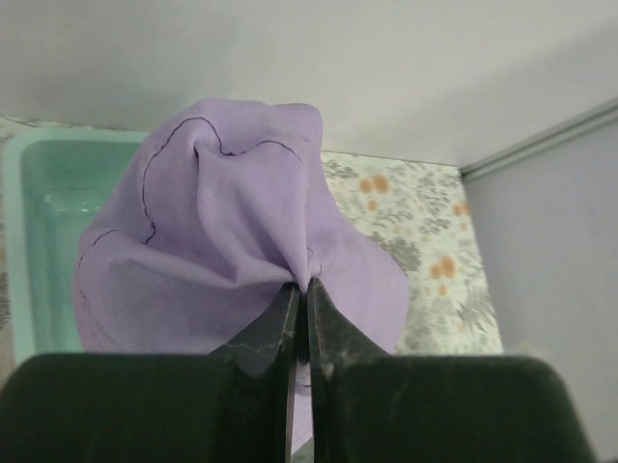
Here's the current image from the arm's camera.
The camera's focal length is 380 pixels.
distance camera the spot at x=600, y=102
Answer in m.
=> About 0.643 m
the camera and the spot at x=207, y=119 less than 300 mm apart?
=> Yes
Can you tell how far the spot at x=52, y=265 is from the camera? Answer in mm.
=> About 398 mm
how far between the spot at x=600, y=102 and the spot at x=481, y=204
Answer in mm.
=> About 297 mm
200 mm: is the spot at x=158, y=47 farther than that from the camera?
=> Yes
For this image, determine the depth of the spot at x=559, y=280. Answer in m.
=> About 0.742 m
